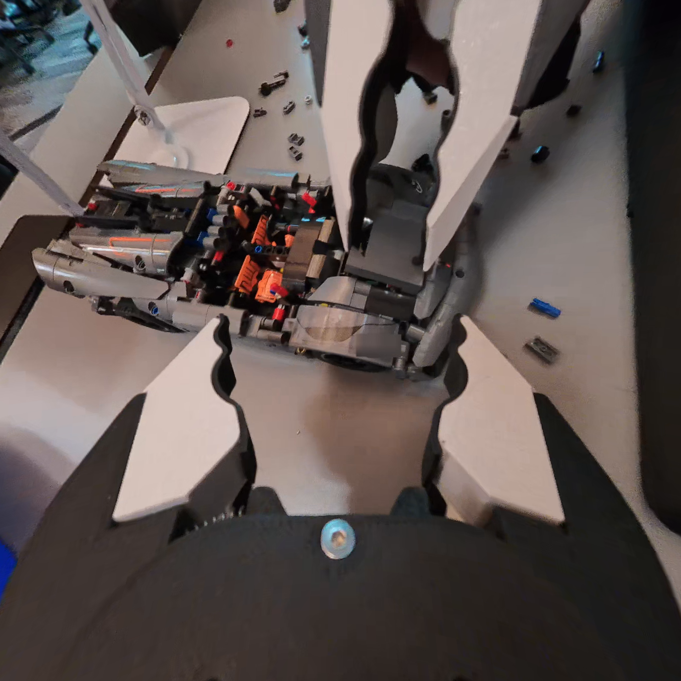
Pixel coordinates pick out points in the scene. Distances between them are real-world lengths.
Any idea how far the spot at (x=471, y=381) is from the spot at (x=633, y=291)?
156 millimeters
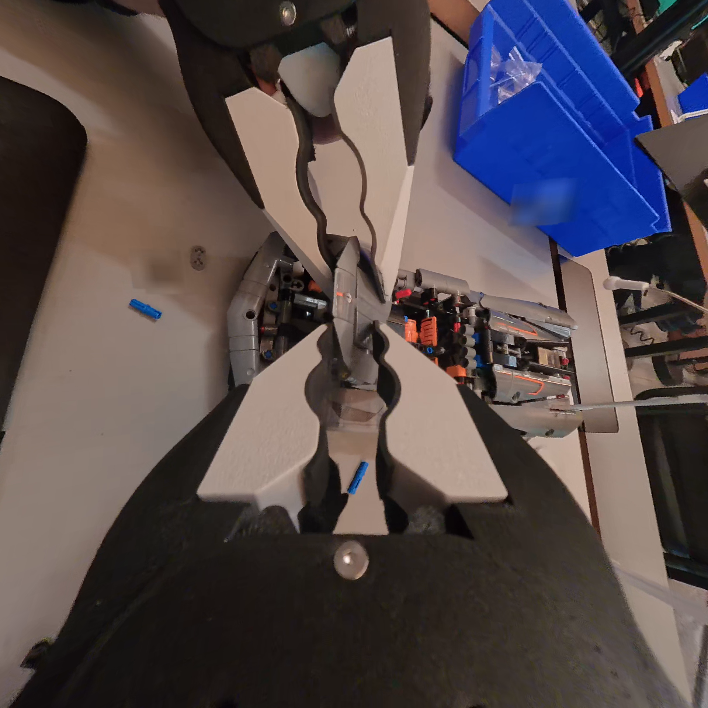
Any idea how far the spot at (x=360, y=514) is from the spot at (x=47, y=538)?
167 millimeters
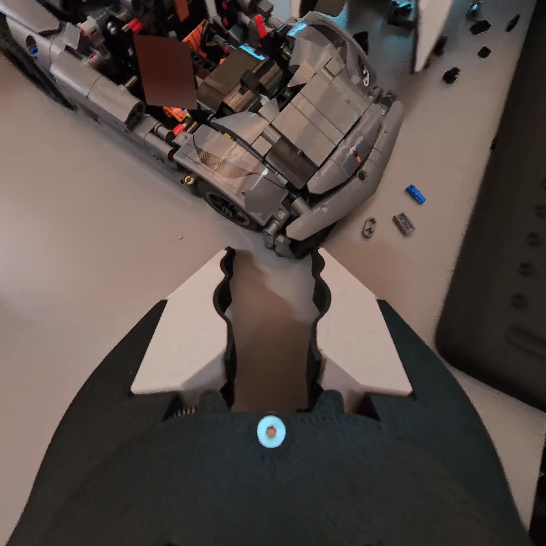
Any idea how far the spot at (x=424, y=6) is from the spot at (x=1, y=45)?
238 millimeters
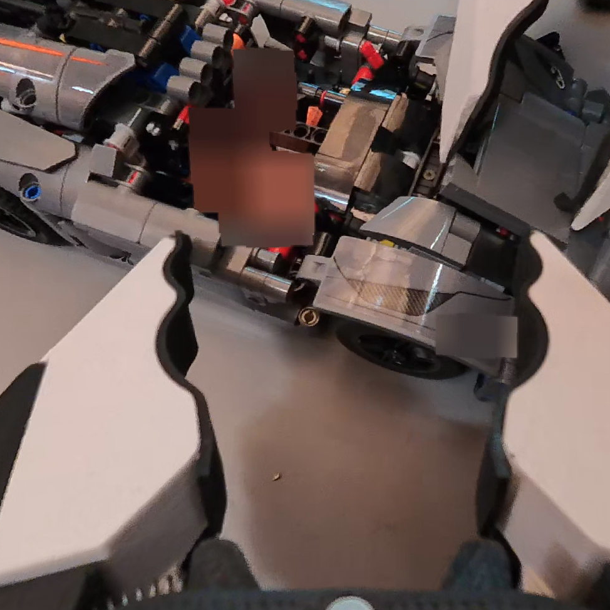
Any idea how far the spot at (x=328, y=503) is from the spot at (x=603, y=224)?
128 millimeters
